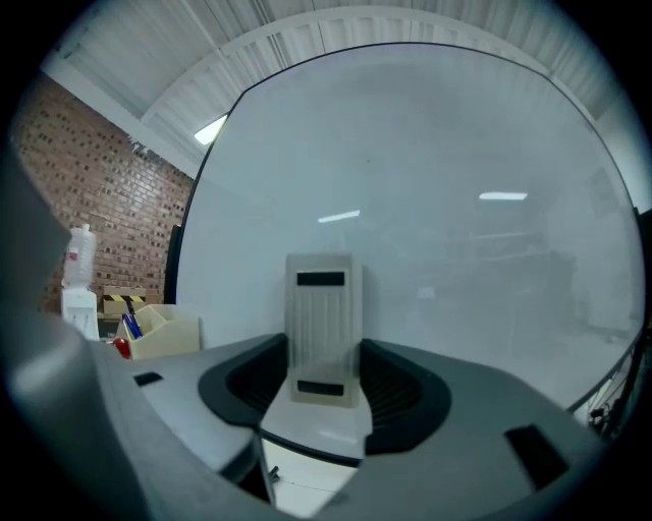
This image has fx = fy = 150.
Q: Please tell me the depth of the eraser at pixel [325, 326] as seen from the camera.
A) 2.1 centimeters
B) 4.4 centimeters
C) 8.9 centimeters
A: C)
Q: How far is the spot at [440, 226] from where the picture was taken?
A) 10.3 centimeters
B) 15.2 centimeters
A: A)
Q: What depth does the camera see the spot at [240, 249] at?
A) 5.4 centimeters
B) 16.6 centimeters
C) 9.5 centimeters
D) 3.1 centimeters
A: B)
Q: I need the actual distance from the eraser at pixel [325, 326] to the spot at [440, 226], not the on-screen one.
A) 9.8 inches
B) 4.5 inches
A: B)
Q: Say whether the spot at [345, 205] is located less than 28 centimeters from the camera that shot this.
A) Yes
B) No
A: A)
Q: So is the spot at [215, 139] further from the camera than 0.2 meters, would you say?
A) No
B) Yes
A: B)
